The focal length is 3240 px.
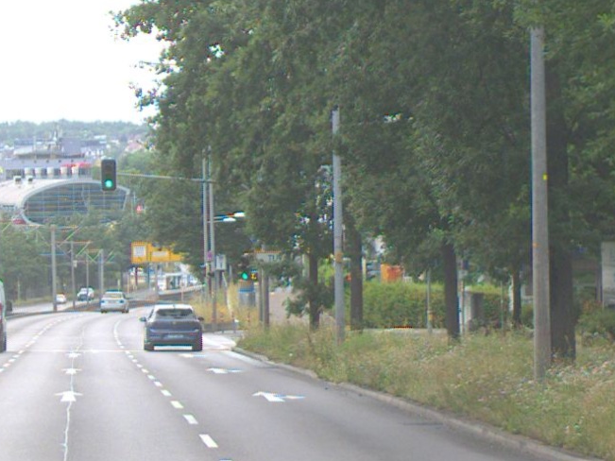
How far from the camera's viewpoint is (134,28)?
73.6m

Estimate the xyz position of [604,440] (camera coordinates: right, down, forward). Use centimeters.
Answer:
(291, 206, 3200)

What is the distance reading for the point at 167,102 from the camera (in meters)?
73.8

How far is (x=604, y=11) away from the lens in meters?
31.4

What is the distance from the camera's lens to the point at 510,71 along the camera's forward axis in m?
42.0

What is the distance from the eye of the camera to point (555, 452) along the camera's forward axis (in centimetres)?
3326

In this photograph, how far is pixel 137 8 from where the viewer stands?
73.8 meters

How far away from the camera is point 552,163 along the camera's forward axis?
41362 mm

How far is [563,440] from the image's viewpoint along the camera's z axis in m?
33.8

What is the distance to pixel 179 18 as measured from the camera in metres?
73.4
